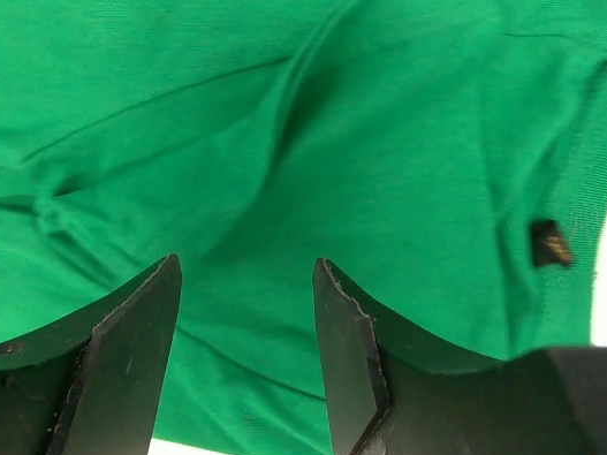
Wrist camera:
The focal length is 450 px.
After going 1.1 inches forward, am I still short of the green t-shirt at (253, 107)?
Yes.

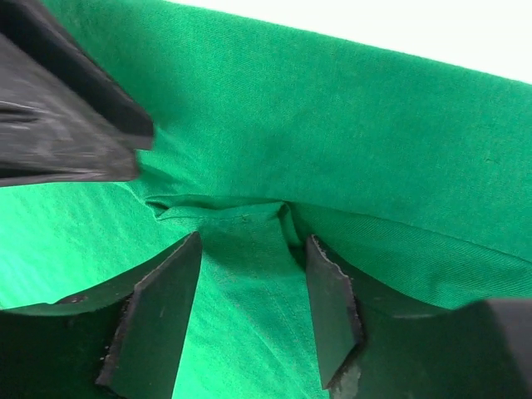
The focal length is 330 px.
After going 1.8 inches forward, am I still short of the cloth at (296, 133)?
No.

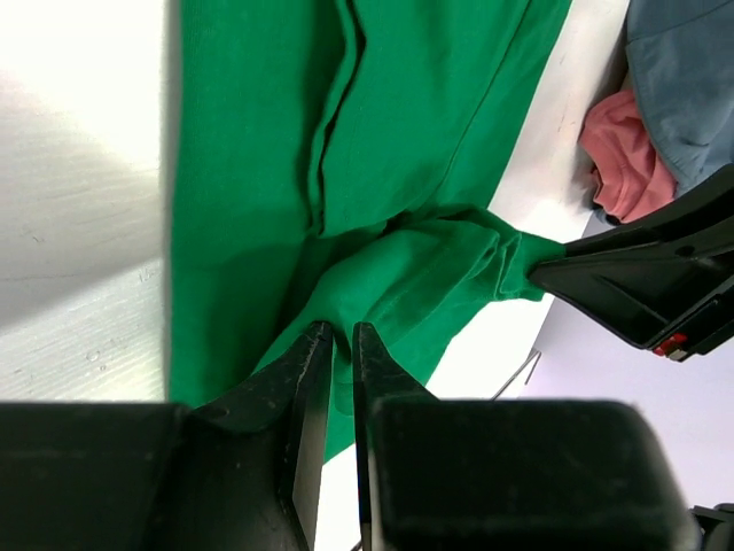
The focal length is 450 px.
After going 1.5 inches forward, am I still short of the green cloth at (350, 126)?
Yes.

